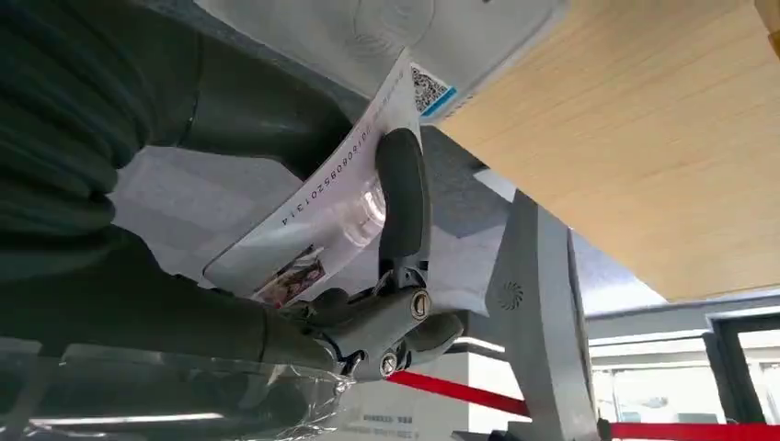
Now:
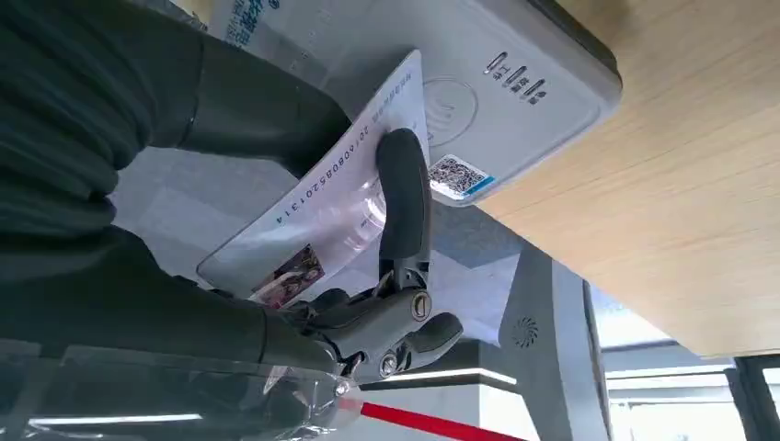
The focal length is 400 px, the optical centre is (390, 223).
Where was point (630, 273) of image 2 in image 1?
[600, 209]
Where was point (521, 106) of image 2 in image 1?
[476, 6]
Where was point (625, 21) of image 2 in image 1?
out of view
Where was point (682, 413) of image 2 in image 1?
[662, 377]
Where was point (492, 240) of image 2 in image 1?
[479, 208]
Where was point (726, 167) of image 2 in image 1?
[683, 89]
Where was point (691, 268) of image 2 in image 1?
[656, 203]
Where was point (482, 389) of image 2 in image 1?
[471, 357]
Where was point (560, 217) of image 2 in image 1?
[530, 147]
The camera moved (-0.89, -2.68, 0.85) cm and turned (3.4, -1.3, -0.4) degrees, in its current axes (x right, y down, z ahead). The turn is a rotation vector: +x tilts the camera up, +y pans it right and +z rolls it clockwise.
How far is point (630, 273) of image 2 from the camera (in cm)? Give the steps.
In image 1: (600, 209)
Lens distortion: small
Without the rotation = (600, 209) rotated by (-3.4, 1.3, 0.4) degrees = (612, 234)
Shift in y = 234 − 273 = -39 px
Pixels from centre = 234 − 223 = 11 px
Depth = (focal length × move down − pixels from centre × move ahead) ÷ shift = (400 × (-2.68) − 11 × 0.85) ÷ (-39) = (-1072 − 9.35) ÷ (-39) = -1081.35 ÷ (-39) = 27.7 cm
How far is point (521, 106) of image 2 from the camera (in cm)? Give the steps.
In image 1: (476, 6)
Lens distortion: small
Without the rotation = (476, 6) rotated by (-3.4, 1.3, 0.4) degrees = (484, 35)
Shift in y = 35 − 106 = -71 px
Pixels from centre = 35 − 223 = -188 px
Depth = (focal length × move down − pixels from centre × move ahead) ÷ shift = (400 × (-2.68) − (-188) × 0.85) ÷ (-71) = (-1072 − (-159.8)) ÷ (-71) = -912.2 ÷ (-71) = 12.8 cm
